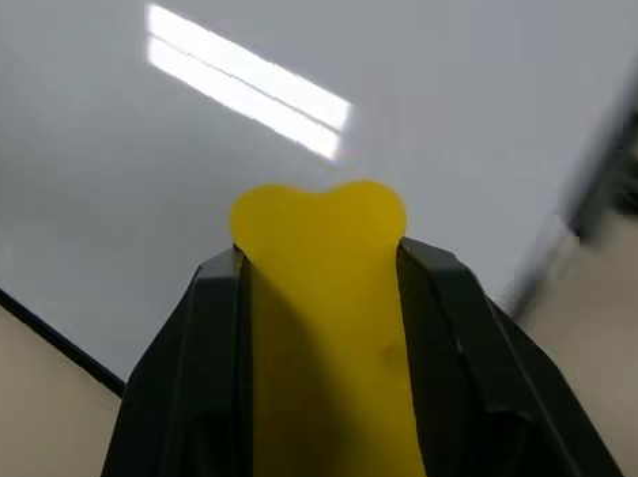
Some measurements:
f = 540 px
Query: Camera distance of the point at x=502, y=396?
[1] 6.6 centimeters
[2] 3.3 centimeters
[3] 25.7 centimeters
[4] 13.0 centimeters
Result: [1] 6.6 centimeters
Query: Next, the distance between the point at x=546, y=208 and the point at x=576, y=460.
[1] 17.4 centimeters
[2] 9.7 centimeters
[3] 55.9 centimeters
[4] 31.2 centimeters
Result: [2] 9.7 centimeters
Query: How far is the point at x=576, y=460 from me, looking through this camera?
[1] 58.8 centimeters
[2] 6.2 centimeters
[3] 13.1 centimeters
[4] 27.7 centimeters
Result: [2] 6.2 centimeters
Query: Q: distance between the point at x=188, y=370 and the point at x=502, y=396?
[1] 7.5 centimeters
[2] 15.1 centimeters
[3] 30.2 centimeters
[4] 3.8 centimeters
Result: [4] 3.8 centimeters
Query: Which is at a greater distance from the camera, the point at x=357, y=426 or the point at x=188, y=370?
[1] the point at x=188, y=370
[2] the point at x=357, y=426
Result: [2] the point at x=357, y=426
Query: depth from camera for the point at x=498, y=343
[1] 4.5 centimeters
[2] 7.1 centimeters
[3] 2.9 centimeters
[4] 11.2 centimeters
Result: [2] 7.1 centimeters
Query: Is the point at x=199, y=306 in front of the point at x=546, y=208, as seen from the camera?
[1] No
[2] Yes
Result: [2] Yes
